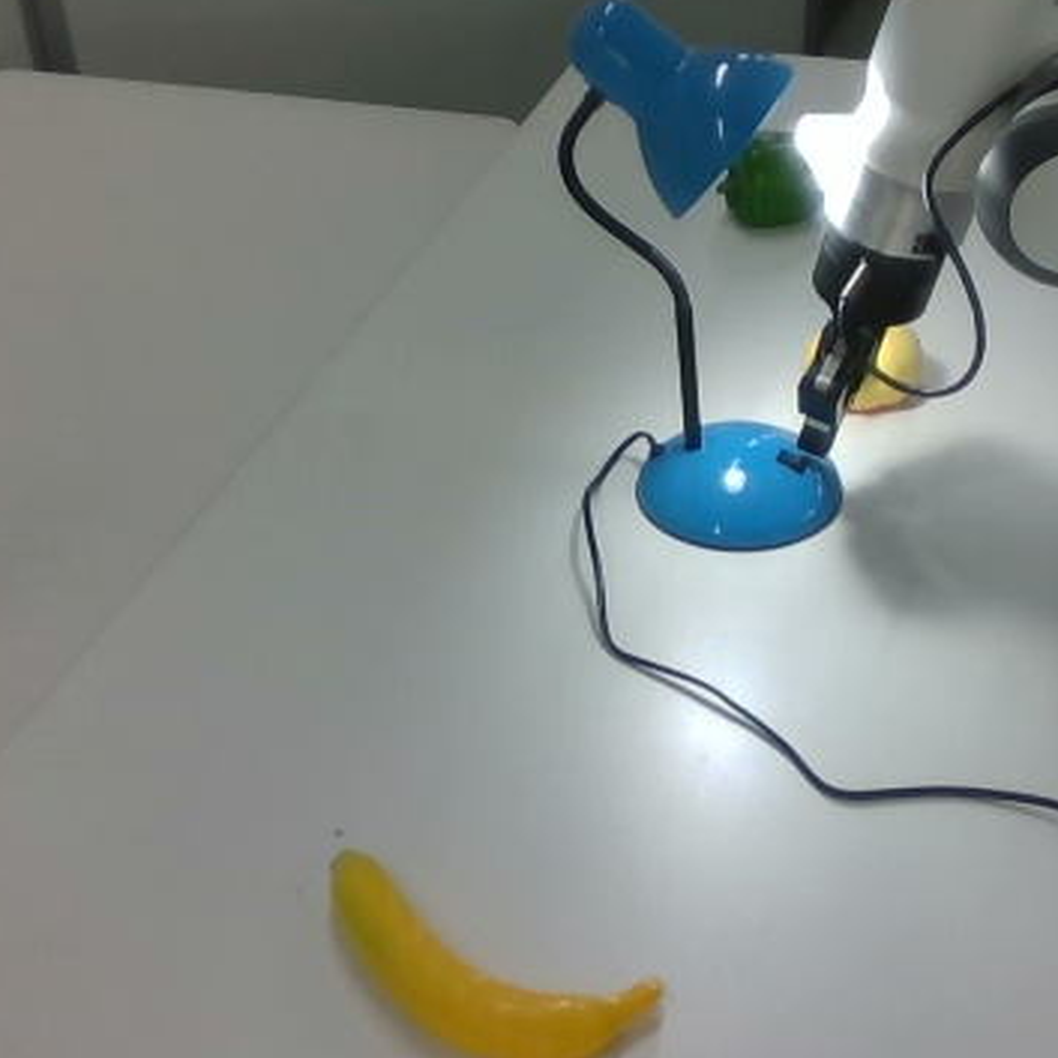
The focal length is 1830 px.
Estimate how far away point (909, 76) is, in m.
1.001
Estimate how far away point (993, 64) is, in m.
0.986
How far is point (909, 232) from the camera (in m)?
1.056
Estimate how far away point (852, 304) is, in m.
1.103
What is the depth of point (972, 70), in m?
0.987
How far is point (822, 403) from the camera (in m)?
1.133
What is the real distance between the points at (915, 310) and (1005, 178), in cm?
17.8
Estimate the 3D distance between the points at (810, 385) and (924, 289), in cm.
8.9
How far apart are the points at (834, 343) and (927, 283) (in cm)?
6.7
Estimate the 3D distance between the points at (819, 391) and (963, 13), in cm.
24.8
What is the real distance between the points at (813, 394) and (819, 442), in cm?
8.1
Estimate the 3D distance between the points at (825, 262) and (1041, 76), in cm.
17.9
